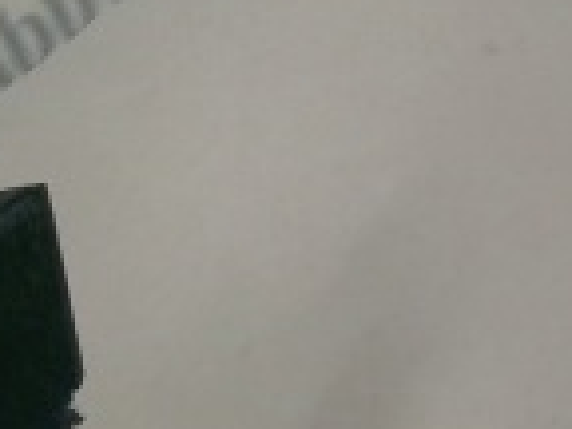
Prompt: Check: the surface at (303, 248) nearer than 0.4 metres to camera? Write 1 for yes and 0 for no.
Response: 1

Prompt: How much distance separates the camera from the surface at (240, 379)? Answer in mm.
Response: 177 millimetres from the camera.

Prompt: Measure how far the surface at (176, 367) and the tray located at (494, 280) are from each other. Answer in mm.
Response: I get 72 millimetres.

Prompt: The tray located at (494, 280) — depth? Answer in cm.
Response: Its depth is about 19 centimetres.

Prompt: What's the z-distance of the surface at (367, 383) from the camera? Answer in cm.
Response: The depth is 18 centimetres.

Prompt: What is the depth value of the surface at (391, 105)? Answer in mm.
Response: 213 millimetres or so.

